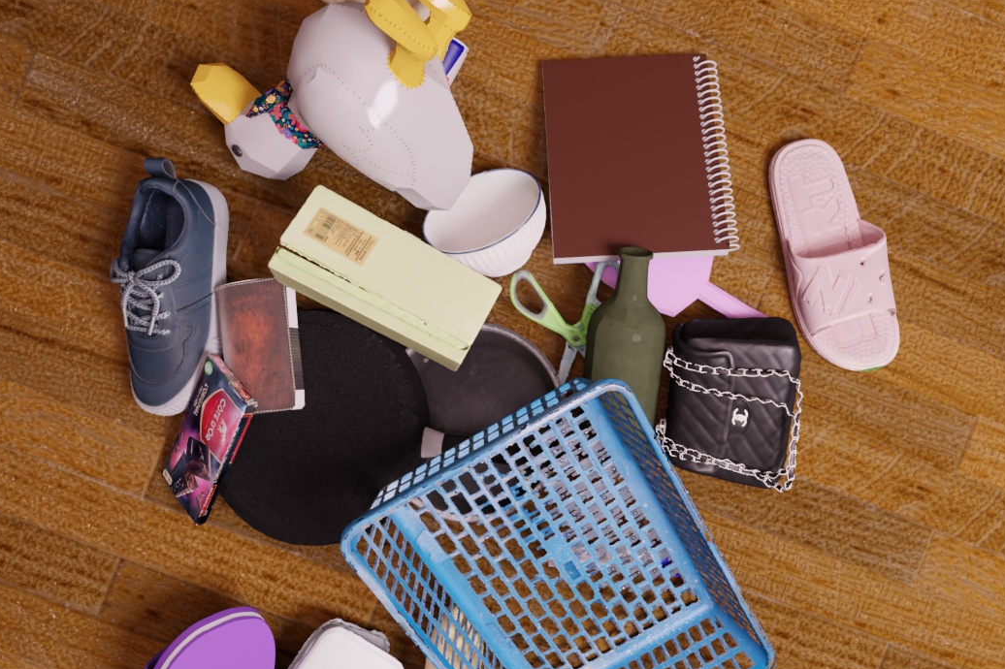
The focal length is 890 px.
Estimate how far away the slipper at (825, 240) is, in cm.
86.5
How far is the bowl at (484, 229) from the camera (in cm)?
84.2
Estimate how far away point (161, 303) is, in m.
0.778
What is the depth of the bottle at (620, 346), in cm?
82.1
